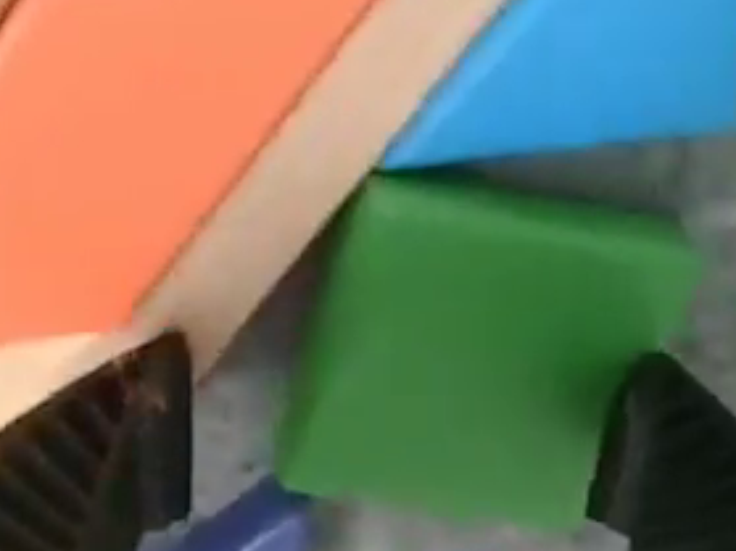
Are the camera and the green square @ <484, 346> less than 60 mm apart? -> No
What distance separates the spot at pixel <354, 212> from the camera? -> 118 mm
Tell me the distance between the camera and the spot at pixel <447, 1>. -> 106 mm
What depth would a depth sensor at the camera report for the spot at pixel <38, 214>? -> 110 mm
